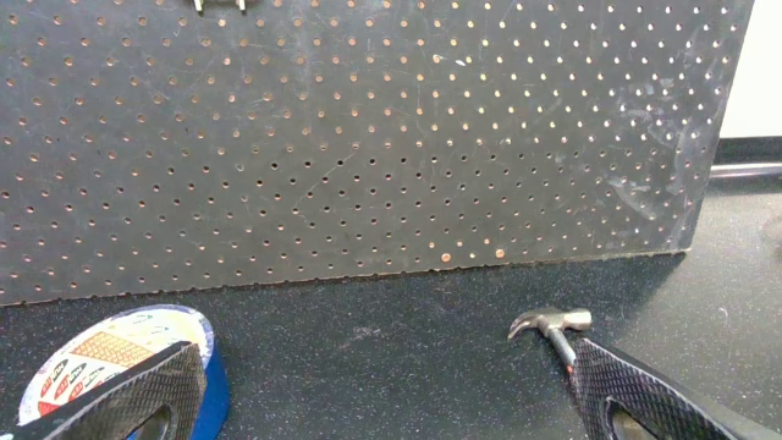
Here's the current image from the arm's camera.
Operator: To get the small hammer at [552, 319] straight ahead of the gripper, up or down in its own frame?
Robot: down
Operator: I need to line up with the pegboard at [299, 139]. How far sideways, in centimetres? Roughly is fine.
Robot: 7 centimetres left
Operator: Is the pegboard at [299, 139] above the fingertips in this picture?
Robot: yes
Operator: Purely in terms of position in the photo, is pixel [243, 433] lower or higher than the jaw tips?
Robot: lower
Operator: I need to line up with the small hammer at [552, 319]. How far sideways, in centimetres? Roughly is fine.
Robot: 12 centimetres right
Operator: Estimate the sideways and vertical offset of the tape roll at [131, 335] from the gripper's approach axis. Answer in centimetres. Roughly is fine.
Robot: 16 centimetres left, 10 centimetres down
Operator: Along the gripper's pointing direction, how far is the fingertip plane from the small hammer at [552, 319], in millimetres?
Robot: about 158 millimetres
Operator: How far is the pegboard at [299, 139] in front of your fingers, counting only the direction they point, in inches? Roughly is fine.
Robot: about 9 inches
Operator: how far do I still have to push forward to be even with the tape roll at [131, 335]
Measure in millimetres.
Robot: about 105 millimetres
